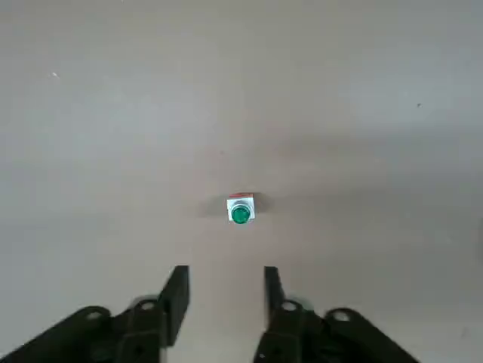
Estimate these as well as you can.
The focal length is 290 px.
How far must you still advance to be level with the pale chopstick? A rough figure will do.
not in this picture
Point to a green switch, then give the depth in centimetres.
<241, 209>, 39 cm
